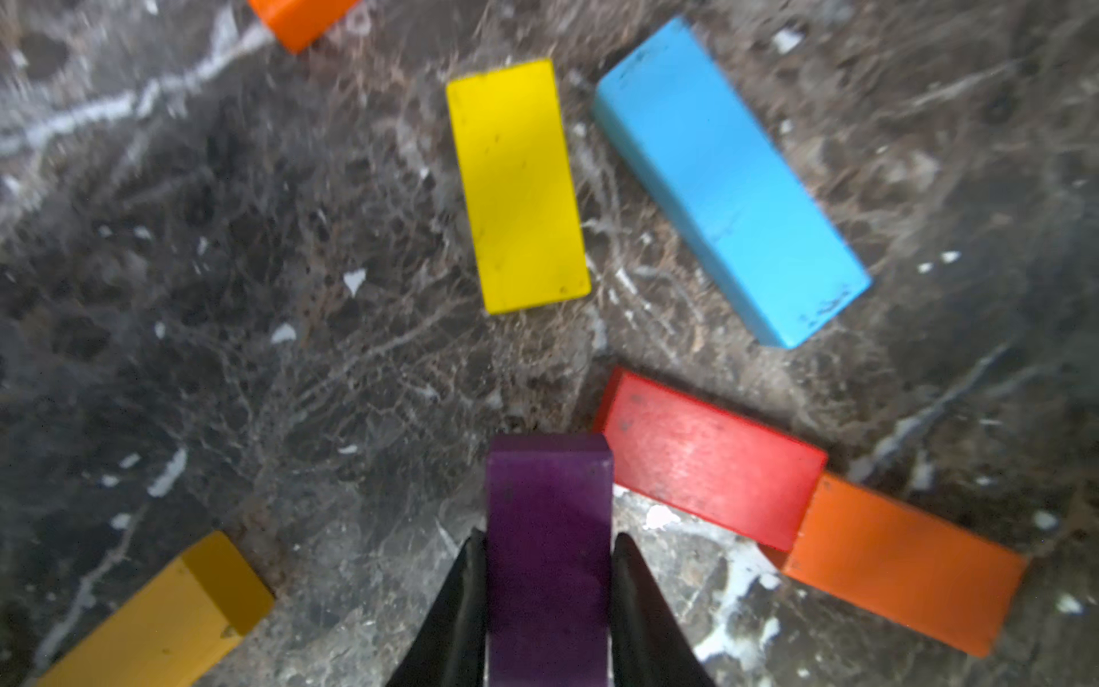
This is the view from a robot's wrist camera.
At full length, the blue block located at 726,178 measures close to 3.4in.
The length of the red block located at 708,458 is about 2.4in.
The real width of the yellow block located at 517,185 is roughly 1.2in.
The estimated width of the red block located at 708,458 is 1.1in.
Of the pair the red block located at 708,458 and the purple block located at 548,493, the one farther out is the red block.
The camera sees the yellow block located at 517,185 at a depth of 4.2in.
